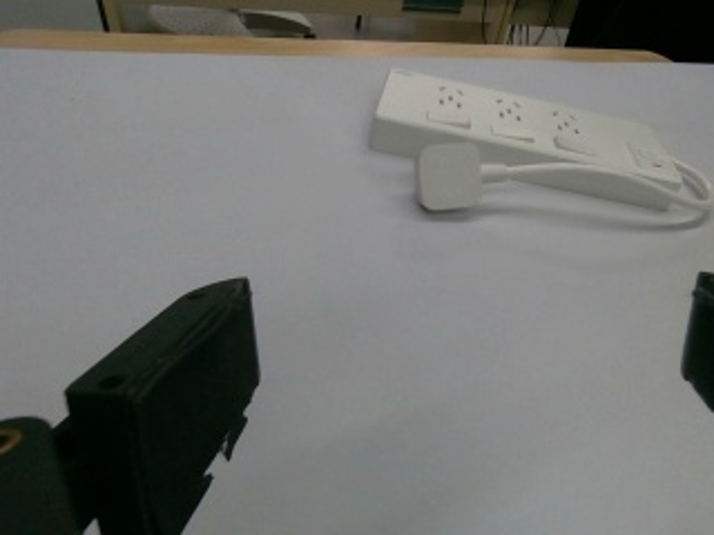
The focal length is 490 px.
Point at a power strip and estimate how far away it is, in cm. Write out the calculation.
Position in the image: (433, 110)
Opposite edges: (378, 107), (675, 167)
Size in pixels = sqrt((675 - 378)**2 + (167 - 107)**2) = 303 px
True size ~ 21.0 cm
Distance from the camera = focal length * true size / size in pixels = 490 * 21.0 / 303 = 34.0 cm
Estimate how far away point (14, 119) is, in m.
0.280
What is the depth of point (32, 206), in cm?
23.2
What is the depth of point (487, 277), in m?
0.255
